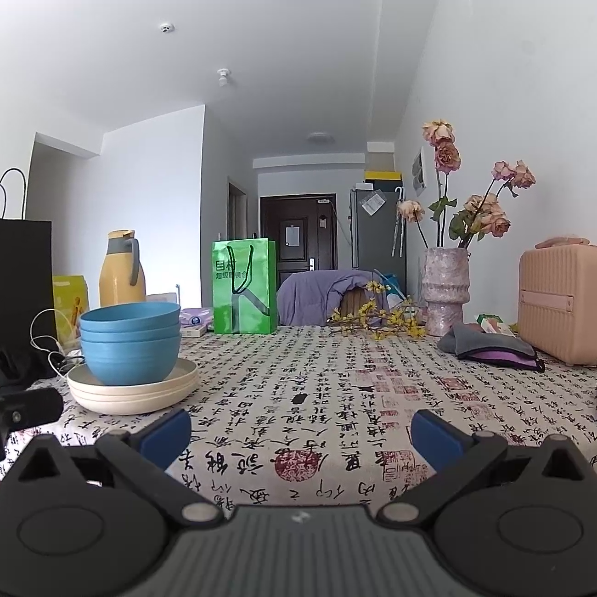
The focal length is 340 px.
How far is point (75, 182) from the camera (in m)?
3.052
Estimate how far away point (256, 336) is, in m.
0.896
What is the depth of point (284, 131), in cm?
359.9
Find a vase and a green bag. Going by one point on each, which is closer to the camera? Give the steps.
Vase: pixel (445, 284), depth ≈ 82.0 cm
Green bag: pixel (244, 266), depth ≈ 92.8 cm
Compare the depths: 82.0 < 92.8
Answer: vase
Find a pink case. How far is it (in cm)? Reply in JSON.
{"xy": [572, 284], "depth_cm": 47.2}
